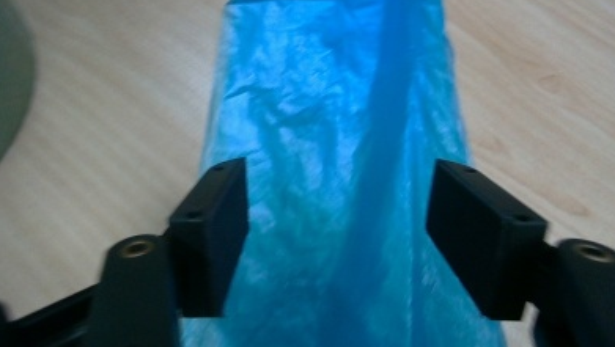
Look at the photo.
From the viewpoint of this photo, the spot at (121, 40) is 156 mm away.
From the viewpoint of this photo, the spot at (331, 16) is 181 mm away.
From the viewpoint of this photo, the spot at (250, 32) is 169 mm away.
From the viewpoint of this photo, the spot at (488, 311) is 73 mm away.
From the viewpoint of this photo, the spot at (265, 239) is 135 mm away.
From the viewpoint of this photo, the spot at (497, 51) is 192 mm away.
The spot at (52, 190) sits 129 mm from the camera.
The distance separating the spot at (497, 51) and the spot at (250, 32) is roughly 137 mm.
